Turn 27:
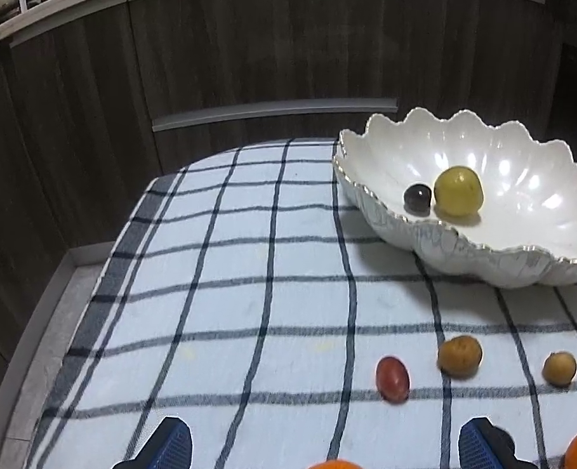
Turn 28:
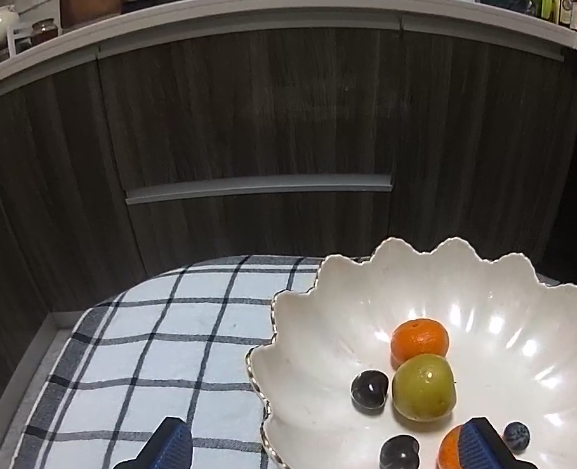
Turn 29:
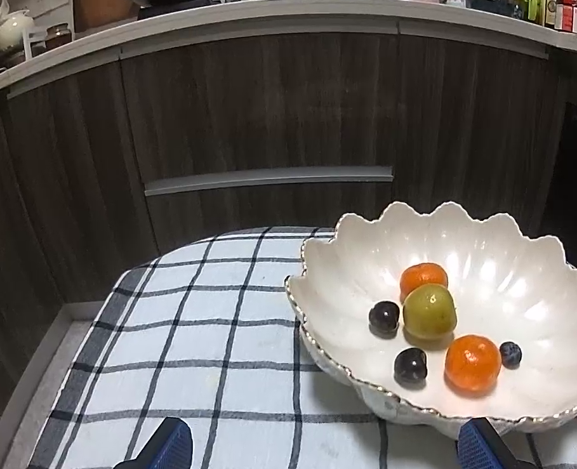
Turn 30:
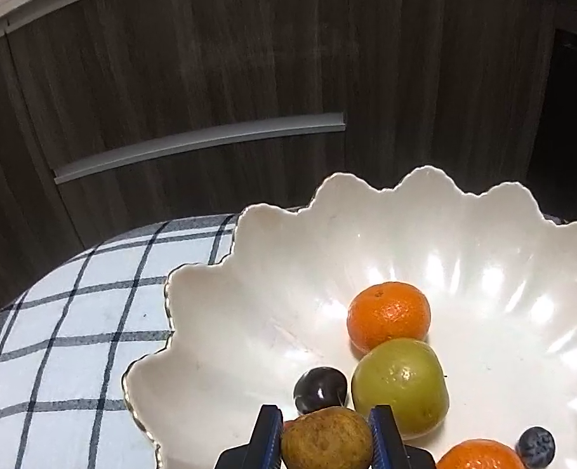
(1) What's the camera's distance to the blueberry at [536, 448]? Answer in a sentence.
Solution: The blueberry at [536, 448] sits about 13.8 cm away.
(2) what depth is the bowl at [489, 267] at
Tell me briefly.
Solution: Maybe 23.4 cm.
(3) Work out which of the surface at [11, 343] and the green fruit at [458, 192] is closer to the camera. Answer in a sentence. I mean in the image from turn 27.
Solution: The green fruit at [458, 192] is closer to the camera.
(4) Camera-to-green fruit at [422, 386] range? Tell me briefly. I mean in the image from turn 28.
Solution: About 22.8 cm from the camera.
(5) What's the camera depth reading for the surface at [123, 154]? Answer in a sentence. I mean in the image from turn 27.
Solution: The camera is 94.4 cm from the surface at [123, 154].
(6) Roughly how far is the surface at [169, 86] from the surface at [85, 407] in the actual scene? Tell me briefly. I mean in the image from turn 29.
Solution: Just about 70.4 cm.
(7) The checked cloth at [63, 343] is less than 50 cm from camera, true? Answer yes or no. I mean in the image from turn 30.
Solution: yes
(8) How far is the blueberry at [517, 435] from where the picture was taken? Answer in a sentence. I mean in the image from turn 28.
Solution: I'd estimate 20.7 cm.
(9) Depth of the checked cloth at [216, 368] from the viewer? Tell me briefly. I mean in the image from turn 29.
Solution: 31.0 cm, roughly.
